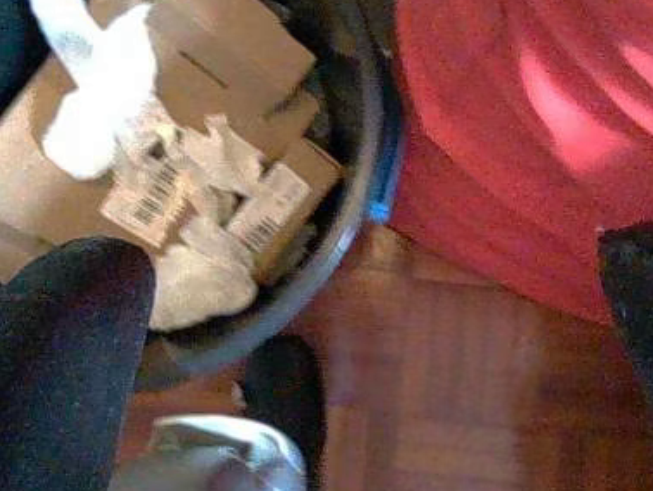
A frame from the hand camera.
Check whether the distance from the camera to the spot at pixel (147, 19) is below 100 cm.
Yes
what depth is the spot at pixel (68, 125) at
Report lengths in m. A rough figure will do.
Approx. 0.46 m
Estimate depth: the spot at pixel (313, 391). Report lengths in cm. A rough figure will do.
Approx. 59 cm
